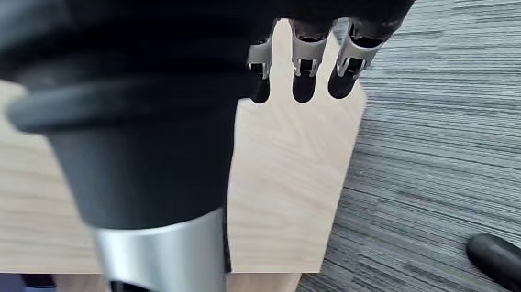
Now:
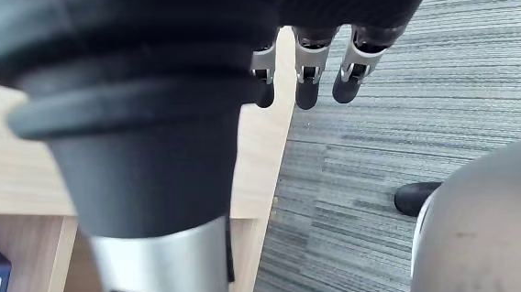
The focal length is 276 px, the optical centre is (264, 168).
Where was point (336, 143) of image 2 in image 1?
[389, 197]
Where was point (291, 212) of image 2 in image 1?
[330, 262]
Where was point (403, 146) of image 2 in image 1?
[467, 215]
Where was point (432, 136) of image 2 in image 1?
[502, 209]
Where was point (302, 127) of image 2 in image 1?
[353, 174]
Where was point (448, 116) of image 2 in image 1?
out of view
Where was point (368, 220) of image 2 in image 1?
[418, 288]
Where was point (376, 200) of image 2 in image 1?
[430, 268]
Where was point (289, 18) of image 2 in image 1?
on the gripper
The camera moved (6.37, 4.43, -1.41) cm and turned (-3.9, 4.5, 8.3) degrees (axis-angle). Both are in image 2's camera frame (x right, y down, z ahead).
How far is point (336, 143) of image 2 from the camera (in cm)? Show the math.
In image 1: (389, 197)
Lens distortion: small
With the camera's turn undone = (389, 197) rotated by (3.9, -4.5, -8.3) degrees = (365, 161)
Disparity in x = 365 − 336 = 29 px
Pixels from centre = 365 − 264 = 101 px
Depth = (focal length × move right − pixels from centre × move ahead) / disparity = (276 × 6.37 − 101 × (-1.41)) / 29 = (1758.12 − (-142.41)) / 29 = 1900.53 / 29 = 65.5 cm
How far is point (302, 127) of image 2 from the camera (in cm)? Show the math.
In image 1: (353, 174)
Lens distortion: small
With the camera's turn undone = (353, 174) rotated by (3.9, -4.5, -8.3) degrees = (328, 144)
Disparity in x = 328 − 302 = 26 px
Pixels from centre = 328 − 264 = 64 px
Depth = (focal length × move right − pixels from centre × move ahead) / disparity = (276 × 6.37 − 64 × (-1.41)) / 26 = (1758.12 − (-90.24)) / 26 = 1848.36 / 26 = 71.1 cm
